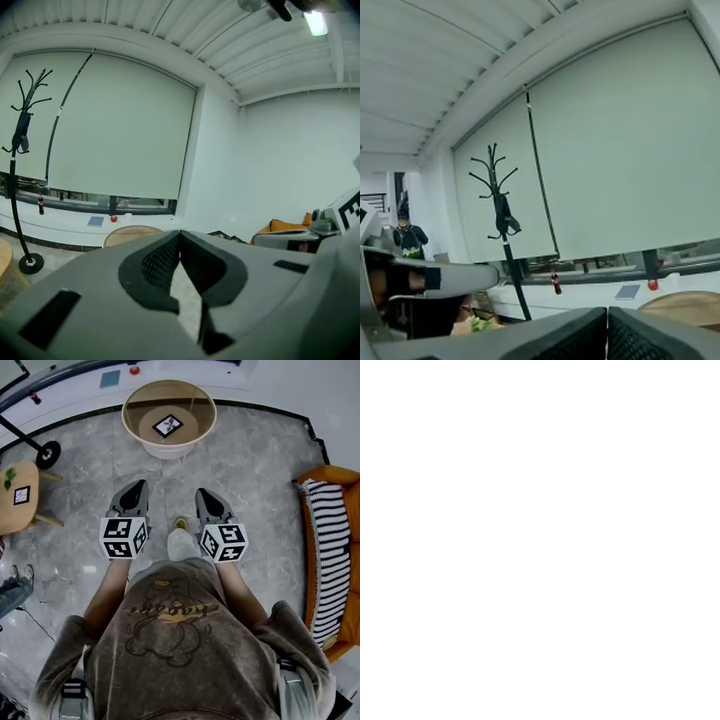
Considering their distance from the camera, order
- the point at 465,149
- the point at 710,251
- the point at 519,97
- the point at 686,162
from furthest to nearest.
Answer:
1. the point at 465,149
2. the point at 519,97
3. the point at 710,251
4. the point at 686,162

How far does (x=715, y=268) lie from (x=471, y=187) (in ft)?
9.64

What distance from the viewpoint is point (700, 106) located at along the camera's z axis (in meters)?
0.96

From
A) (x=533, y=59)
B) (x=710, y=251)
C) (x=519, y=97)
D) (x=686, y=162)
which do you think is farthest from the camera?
(x=519, y=97)

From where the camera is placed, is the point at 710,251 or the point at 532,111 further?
the point at 532,111

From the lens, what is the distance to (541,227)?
1791 mm

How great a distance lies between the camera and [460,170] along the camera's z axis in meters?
2.97

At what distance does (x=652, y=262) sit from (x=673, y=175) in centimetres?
68.3

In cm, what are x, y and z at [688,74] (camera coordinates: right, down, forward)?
(99.2, -86.0, 102.4)

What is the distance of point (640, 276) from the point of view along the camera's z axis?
1202 mm

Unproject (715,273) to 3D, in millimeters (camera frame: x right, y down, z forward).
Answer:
(1198, 630, 782)

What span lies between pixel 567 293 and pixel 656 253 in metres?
0.87

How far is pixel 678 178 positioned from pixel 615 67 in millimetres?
1077

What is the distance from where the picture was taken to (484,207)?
2461mm

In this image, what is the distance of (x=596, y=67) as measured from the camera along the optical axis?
1548mm

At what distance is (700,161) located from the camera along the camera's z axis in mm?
930

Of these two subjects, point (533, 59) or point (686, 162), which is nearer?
point (686, 162)

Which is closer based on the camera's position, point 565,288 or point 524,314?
point 524,314

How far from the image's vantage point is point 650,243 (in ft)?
3.61

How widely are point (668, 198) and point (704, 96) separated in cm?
80.7

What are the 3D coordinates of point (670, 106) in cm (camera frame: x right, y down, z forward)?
(87.7, -58.7, 110.0)

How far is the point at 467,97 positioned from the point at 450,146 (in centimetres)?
103.5

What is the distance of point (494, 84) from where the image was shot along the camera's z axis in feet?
7.01
